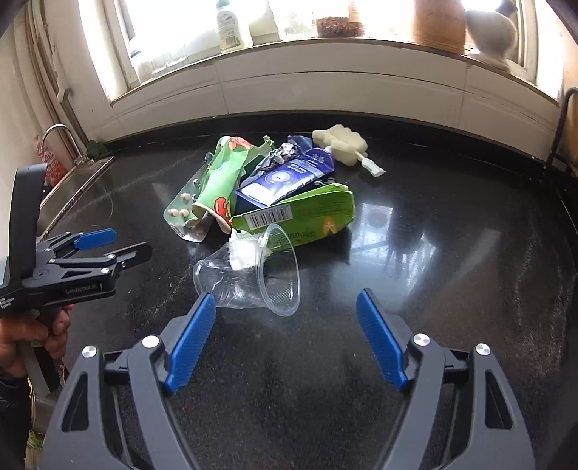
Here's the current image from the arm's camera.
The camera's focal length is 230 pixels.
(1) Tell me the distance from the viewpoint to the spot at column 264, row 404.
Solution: Around 139 millimetres.
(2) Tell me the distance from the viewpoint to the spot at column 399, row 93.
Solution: Around 292 millimetres.
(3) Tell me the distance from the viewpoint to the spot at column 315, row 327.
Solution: Around 176 millimetres.
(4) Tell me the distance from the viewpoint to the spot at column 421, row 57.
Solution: Around 230 millimetres.
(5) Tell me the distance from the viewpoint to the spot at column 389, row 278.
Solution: Around 193 millimetres.
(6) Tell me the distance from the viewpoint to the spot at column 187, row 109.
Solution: Around 445 millimetres.
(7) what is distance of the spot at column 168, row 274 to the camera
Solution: Around 231 millimetres.
